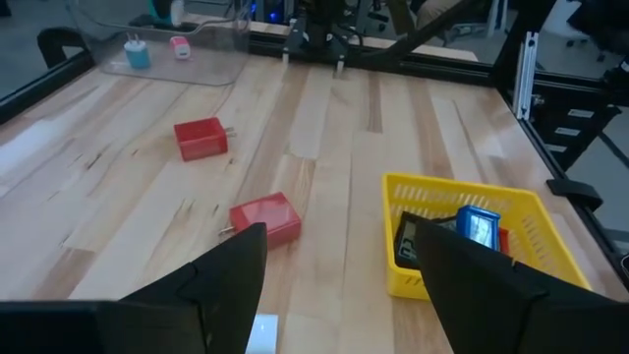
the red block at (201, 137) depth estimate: 15 inches
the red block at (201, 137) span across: 2 inches
